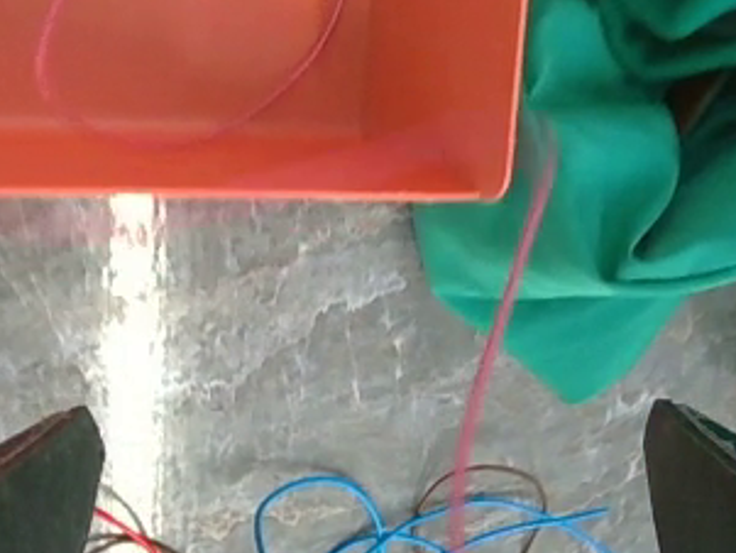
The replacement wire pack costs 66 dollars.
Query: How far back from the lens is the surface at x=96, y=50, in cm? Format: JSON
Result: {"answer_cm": 22.5}
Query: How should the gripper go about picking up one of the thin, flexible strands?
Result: Pinch a single strand gently and lift it slowly so it doesn't snag on the others.
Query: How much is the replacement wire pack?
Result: 66 dollars
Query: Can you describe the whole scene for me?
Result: An open orange-red container sits on a grey, marbled surface beside a crumpled green cloth. Thin wires in blue, pink, red and brown are around it, with a pink one also inside the container. Two dark gripper fingers show at the lower corners, and a bright white streak runs down the left side.
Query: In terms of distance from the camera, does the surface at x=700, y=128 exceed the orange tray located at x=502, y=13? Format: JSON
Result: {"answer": true}
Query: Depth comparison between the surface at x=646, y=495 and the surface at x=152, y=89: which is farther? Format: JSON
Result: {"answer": "surface at x=646, y=495"}
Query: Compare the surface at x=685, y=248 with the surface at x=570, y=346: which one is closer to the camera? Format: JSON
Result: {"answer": "surface at x=685, y=248"}
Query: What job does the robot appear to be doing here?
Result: Probably sorting or collecting wires
